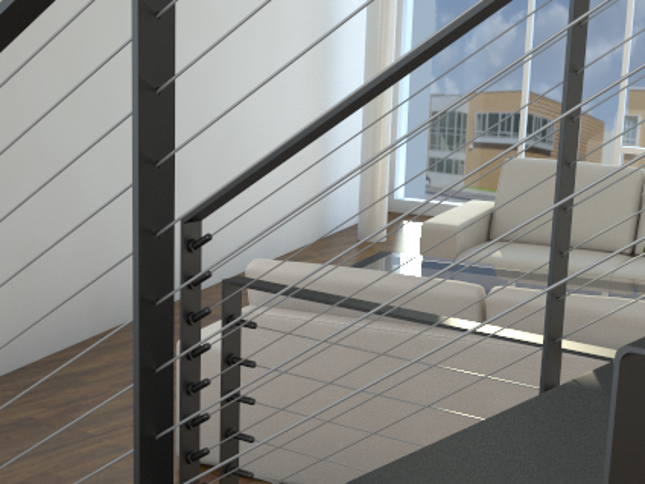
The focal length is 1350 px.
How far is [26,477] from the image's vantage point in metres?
3.47

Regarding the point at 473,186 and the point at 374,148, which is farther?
the point at 473,186

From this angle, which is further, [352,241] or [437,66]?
[437,66]

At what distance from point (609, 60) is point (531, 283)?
309 cm

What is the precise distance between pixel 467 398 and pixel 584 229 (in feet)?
8.68

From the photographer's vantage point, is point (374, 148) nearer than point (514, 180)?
No

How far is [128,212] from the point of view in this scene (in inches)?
199

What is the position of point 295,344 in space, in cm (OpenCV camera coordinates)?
(-7, 26, 338)

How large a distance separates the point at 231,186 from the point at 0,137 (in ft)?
6.87

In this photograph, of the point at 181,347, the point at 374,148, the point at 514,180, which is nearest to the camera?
the point at 181,347

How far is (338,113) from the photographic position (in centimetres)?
220

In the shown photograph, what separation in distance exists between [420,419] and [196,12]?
2629 mm

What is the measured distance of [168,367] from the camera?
134 centimetres

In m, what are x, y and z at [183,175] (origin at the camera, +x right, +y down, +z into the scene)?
(-0.55, -0.26, 5.45)

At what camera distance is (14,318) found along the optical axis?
173 inches

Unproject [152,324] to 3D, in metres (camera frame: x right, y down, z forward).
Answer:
(-0.16, 0.08, 1.31)

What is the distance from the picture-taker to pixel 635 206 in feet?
18.8

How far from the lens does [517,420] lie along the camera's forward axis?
53.0 inches

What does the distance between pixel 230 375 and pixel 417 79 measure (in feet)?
17.8

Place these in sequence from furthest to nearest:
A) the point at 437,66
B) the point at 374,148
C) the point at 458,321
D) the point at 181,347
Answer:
the point at 437,66 > the point at 374,148 > the point at 181,347 > the point at 458,321

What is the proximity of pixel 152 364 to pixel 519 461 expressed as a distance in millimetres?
368

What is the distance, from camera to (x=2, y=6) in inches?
53.1

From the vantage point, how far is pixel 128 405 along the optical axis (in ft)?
13.4
